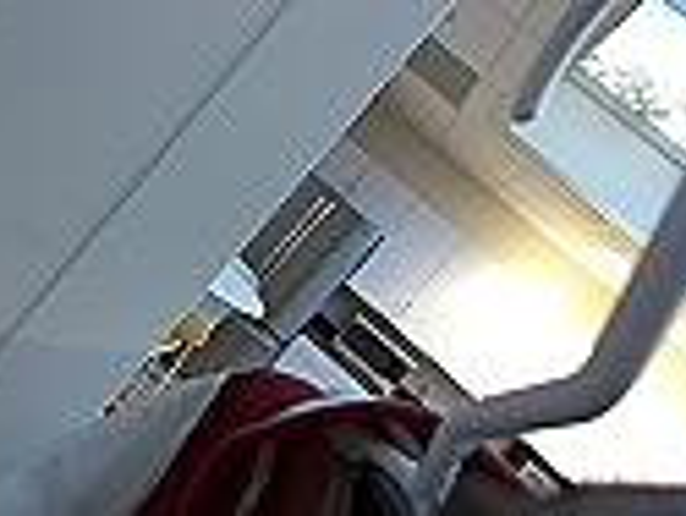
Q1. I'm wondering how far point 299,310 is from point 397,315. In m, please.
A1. 0.84

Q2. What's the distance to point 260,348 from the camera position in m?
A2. 3.85

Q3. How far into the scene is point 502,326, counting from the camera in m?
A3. 4.16

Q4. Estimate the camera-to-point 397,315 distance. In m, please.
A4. 4.16

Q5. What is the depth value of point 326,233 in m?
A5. 4.04

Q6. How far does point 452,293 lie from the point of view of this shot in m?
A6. 4.20

